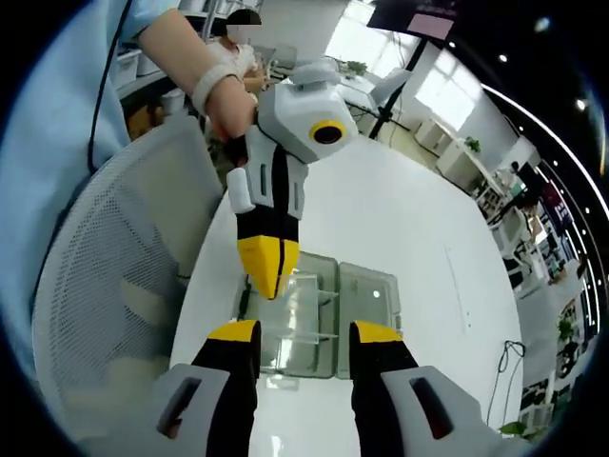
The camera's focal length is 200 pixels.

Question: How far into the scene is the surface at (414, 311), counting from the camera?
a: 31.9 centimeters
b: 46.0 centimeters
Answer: a

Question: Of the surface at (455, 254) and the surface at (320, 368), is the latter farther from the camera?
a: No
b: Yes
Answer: a

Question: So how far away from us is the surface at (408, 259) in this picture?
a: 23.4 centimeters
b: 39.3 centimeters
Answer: b

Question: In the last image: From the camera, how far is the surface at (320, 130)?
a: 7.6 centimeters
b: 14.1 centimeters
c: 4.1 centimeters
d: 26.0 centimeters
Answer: b

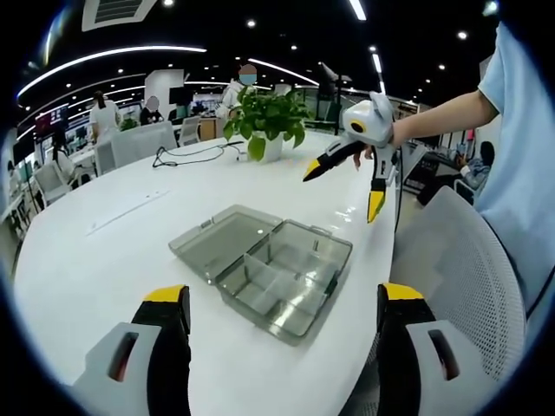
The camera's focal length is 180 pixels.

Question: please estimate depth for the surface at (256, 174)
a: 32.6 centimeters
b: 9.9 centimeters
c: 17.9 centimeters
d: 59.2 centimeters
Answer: d

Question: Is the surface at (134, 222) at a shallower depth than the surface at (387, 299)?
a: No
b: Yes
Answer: a

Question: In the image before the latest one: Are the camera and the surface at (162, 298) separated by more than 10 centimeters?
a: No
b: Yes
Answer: b

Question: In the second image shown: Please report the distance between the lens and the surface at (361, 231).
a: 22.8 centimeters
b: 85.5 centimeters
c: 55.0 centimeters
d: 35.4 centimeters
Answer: d

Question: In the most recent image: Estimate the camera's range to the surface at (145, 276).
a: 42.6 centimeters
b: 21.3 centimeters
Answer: b

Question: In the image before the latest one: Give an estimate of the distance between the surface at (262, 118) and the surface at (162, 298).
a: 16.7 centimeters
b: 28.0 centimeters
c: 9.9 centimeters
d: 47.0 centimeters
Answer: b

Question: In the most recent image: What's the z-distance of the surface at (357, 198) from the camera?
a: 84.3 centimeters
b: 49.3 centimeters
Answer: b

